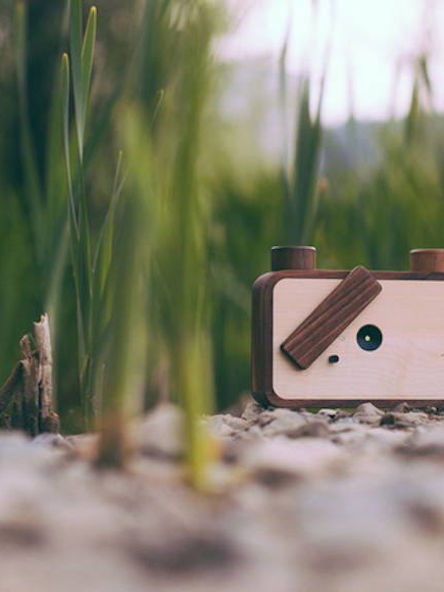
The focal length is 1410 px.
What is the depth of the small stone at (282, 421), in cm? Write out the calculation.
Endpoints: (261, 428), (305, 418)
Actual size ≈ 2.2 cm
Size in the image = sqrt((305 - 261)^2 + (428 - 418)^2) = 45 px
Depth = focal length * actual size / size in the image = 1410 * 2.2 / 45 = 68.9 cm
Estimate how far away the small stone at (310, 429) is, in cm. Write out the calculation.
Endpoints: (285, 432), (329, 431)
Actual size ≈ 2.0 cm
Size in the image = sqrt((329 - 285)^2 + (432 - 431)^2) = 44 px
Depth = focal length * actual size / size in the image = 1410 * 2.0 / 44 = 64.1 cm
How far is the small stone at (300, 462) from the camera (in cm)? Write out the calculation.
Endpoints: (245, 466), (342, 449)
Actual size ≈ 4.0 cm
Size in the image = sqrt((342 - 245)^2 + (466 - 449)^2) = 98 px
Depth = focal length * actual size / size in the image = 1410 * 4.0 / 98 = 57.6 cm
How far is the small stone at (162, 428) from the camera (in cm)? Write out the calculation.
Endpoints: (160, 404), (160, 458)
Actual size ≈ 2.3 cm
Size in the image = 458 - 404 = 54 px
Depth = focal length * actual size / size in the image = 1410 * 2.3 / 54 = 60.1 cm
